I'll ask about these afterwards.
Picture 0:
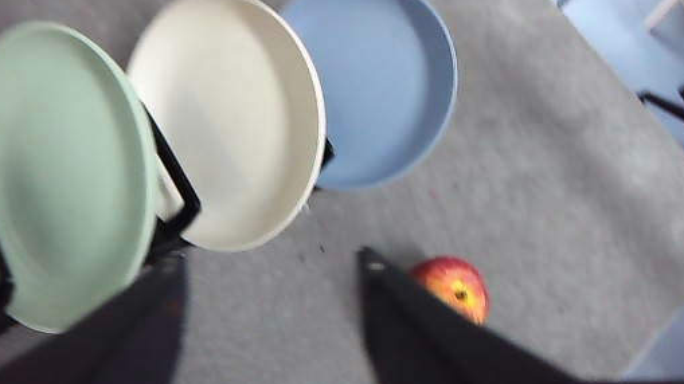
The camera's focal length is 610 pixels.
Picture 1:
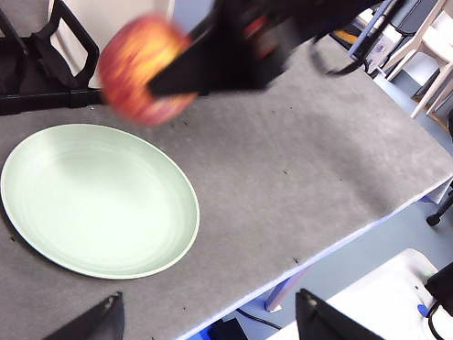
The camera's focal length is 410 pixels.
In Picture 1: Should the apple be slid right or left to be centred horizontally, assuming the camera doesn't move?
right

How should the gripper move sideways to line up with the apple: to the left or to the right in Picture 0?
right

